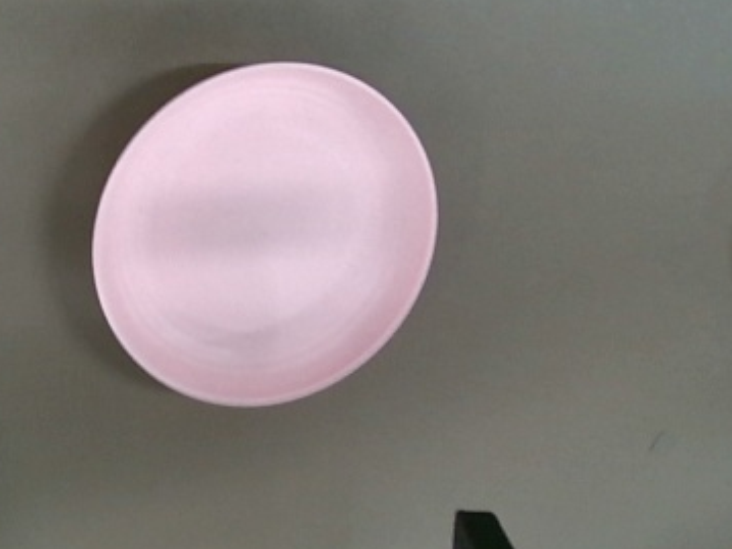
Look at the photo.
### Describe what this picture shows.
A round pink dish sits on a plain grey surface, with a small dark object poking in at the bottom edge.

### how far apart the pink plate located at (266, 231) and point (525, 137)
About 0.184 m.

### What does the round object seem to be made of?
It seems to be made of smooth plastic or ceramic.

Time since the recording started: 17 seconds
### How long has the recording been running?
17 seconds

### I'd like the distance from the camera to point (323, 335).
Roughly 0.485 m from the viewpoint.

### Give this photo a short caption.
Empty pink dish on a grey surface

